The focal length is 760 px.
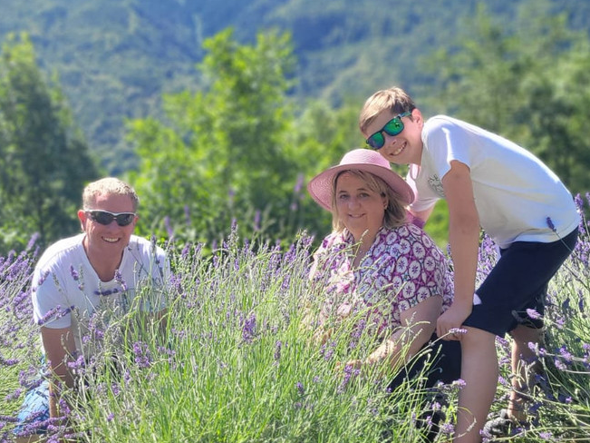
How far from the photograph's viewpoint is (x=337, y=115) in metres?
47.6

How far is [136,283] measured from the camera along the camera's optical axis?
2991 mm

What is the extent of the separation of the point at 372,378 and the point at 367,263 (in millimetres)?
770

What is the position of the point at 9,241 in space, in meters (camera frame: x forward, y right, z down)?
(6.10, -2.28, 0.16)

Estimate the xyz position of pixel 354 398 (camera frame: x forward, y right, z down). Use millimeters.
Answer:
(2305, 181, 537)

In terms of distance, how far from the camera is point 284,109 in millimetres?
23020

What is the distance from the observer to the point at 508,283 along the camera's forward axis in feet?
9.50

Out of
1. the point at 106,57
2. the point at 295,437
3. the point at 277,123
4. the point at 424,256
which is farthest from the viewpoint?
the point at 106,57

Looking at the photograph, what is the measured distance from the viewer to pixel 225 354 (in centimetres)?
239

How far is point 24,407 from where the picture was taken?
2.85 m

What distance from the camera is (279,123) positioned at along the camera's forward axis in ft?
73.7

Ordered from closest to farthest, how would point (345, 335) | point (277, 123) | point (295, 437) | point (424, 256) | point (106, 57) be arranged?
point (295, 437) → point (345, 335) → point (424, 256) → point (277, 123) → point (106, 57)

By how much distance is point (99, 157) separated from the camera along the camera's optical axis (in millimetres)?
20870

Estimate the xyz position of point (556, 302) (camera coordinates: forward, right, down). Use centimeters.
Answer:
(324, 112, 35)

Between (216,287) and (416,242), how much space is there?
0.88m

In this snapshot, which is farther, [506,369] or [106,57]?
[106,57]

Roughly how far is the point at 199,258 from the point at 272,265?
31 centimetres

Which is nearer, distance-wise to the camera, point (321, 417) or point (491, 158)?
point (321, 417)

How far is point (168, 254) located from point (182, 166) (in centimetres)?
1014

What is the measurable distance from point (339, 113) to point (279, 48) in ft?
78.0

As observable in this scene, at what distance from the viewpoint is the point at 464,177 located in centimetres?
284

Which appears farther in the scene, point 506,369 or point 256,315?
point 506,369

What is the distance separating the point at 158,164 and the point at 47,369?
11.8m
